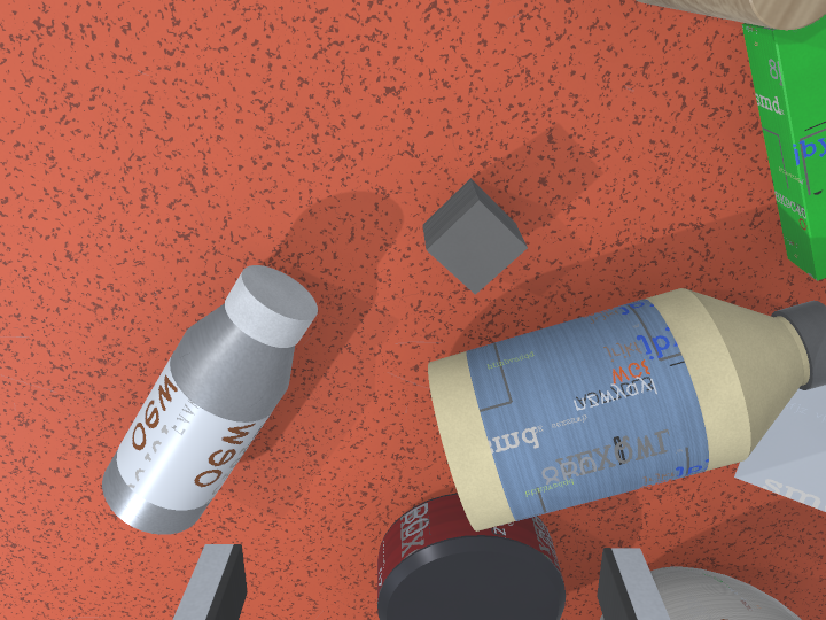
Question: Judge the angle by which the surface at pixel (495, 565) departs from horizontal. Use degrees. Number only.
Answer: 0

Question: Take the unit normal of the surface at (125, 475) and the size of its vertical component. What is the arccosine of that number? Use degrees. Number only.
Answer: 43

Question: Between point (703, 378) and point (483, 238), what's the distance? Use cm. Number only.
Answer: 8.5

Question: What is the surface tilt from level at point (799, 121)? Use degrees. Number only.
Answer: 0

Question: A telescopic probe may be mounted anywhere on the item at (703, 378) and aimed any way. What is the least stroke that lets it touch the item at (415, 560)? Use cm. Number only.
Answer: 2.0

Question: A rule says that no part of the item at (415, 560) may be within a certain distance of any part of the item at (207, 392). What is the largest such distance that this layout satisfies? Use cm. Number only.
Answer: 8.2

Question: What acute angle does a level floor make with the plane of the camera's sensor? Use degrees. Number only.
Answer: 28

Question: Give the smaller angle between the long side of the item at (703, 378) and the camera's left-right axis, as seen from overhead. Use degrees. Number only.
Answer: 18

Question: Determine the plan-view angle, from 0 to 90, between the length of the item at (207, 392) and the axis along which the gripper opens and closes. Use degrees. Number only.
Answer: 56

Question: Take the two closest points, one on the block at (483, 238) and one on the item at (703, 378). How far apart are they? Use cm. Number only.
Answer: 2.3

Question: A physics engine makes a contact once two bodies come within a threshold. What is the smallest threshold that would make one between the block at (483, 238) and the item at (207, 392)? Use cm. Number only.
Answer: 4.6

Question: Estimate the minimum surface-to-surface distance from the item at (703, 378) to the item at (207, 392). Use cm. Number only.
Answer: 4.5

